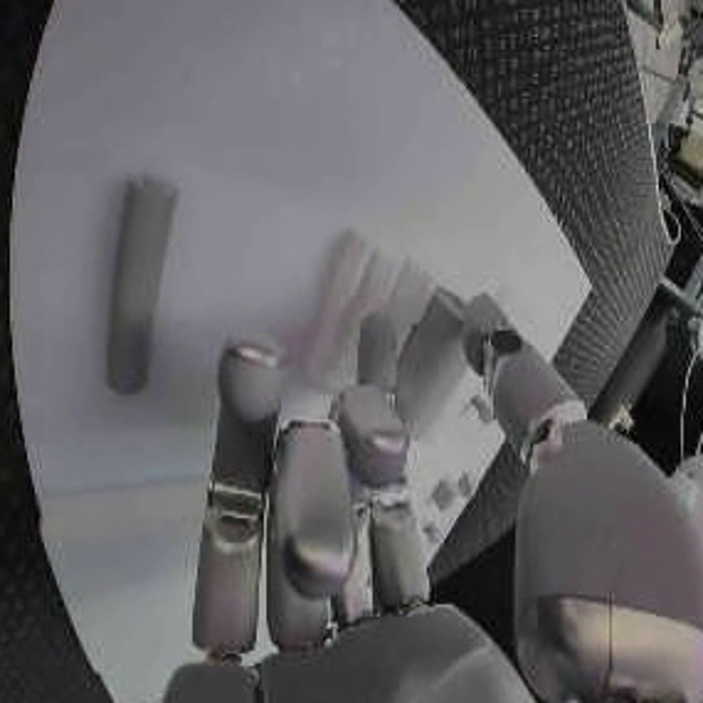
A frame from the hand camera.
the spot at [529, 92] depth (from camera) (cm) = 13.9
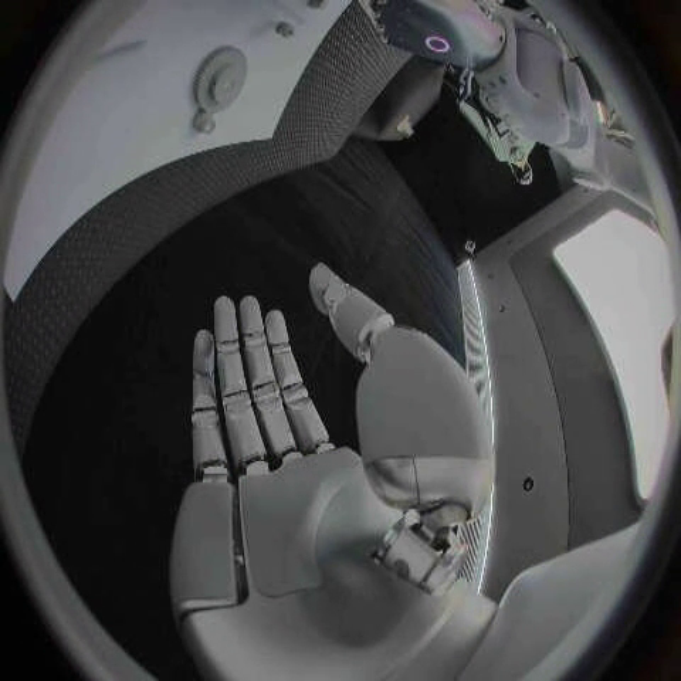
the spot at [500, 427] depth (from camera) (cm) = 130.9
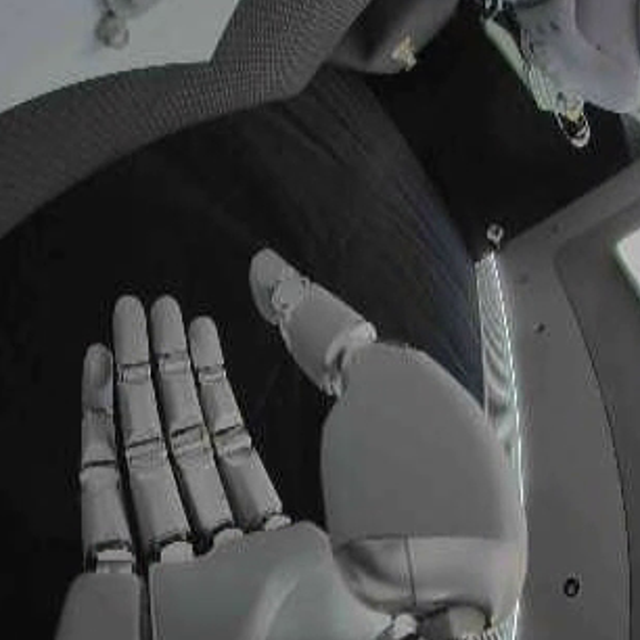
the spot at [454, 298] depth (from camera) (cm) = 217.0
